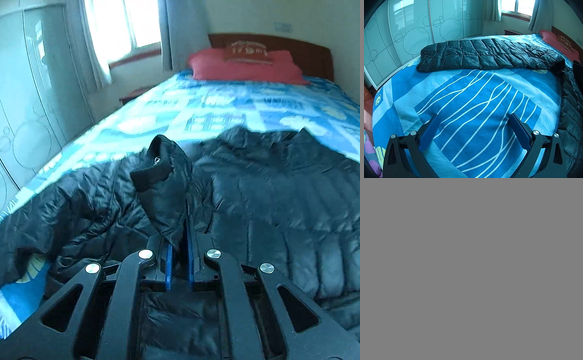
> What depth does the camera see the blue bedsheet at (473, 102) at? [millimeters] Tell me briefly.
Approximately 115 mm.
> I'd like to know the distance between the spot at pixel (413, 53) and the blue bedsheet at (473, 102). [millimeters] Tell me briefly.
Close to 1602 mm.
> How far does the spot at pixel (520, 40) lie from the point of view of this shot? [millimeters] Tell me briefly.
About 407 mm.
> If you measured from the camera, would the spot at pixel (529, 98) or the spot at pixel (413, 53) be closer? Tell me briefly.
Closer: the spot at pixel (529, 98)
